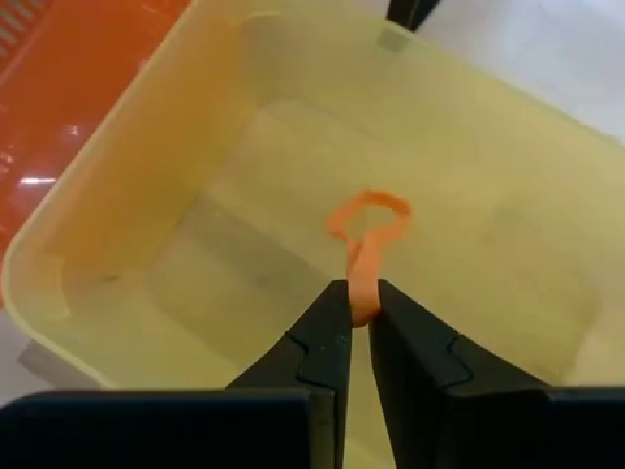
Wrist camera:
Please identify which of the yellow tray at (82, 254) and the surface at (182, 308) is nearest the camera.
The yellow tray at (82, 254).
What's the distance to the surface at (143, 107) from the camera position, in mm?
133 millimetres.
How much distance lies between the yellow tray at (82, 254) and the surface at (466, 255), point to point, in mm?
144 millimetres.
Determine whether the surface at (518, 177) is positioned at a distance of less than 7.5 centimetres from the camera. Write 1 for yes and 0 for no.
0
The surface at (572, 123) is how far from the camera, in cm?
18.3 centimetres.
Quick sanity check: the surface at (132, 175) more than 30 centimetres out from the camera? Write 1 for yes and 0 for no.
0
